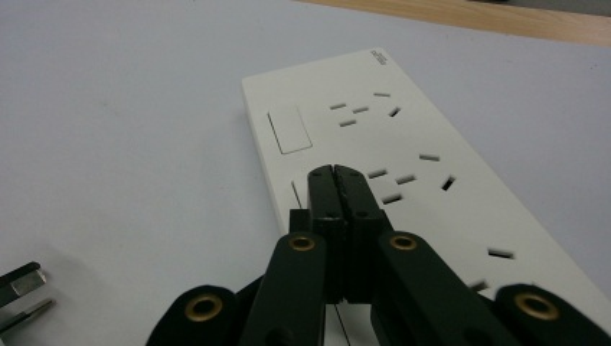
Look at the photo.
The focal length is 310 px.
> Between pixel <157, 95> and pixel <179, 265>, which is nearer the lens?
Pixel <179, 265>
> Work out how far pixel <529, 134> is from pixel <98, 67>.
289 mm
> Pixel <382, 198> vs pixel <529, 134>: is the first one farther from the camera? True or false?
False
